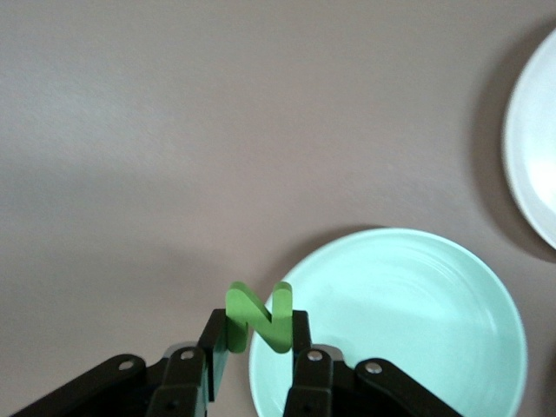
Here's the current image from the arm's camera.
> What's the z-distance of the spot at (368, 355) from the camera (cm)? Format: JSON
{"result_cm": 26}
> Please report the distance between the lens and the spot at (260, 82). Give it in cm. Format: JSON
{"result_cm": 25}
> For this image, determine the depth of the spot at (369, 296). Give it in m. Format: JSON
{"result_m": 0.25}
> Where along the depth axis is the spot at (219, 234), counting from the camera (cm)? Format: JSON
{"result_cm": 25}
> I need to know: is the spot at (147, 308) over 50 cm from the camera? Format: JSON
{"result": false}
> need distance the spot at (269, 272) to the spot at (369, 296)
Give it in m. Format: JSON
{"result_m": 0.08}
